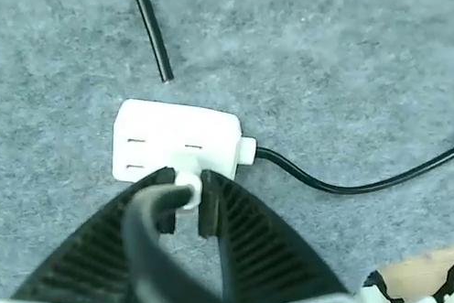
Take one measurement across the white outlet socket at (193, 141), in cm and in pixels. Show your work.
Actual size ≈ 5.7 cm
Edges: (112, 140), (255, 143)
Size in pixels = √((255 - 112)² + (143 - 140)²) = 143 px
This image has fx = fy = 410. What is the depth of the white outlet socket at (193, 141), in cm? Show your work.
Distance = focal length × actual size / size in pixels = 410 × 5.7 / 143 = 16.3 cm
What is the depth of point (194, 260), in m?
0.207
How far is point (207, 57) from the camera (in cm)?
16.2
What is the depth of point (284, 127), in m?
0.175
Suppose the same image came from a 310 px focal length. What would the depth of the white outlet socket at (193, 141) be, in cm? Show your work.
Distance = focal length × actual size / size in pixels = 310 × 5.7 / 143 = 12.4 cm
